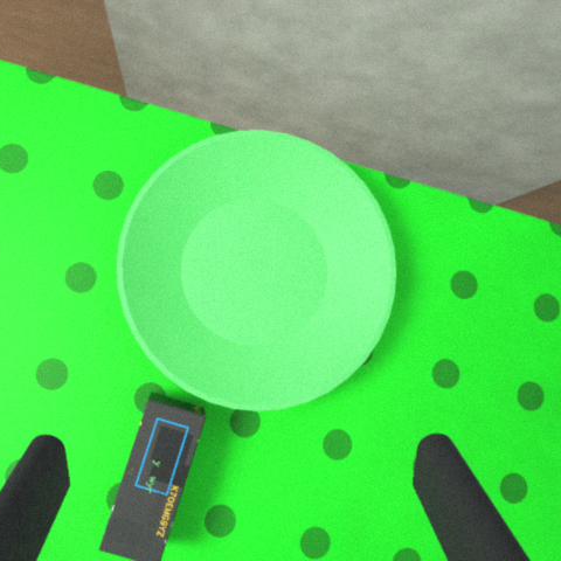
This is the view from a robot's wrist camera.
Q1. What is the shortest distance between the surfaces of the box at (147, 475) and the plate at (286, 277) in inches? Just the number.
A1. 0.3

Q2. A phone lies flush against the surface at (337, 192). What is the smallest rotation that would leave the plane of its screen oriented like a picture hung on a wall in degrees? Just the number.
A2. 54

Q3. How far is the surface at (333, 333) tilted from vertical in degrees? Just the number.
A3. 56

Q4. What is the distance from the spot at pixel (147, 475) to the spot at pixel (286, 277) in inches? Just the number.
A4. 5.4

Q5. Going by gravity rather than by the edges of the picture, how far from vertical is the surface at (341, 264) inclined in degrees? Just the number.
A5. 64

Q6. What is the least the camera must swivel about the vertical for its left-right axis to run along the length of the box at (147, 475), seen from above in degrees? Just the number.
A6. 73

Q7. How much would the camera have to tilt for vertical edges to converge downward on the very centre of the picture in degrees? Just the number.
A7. 13

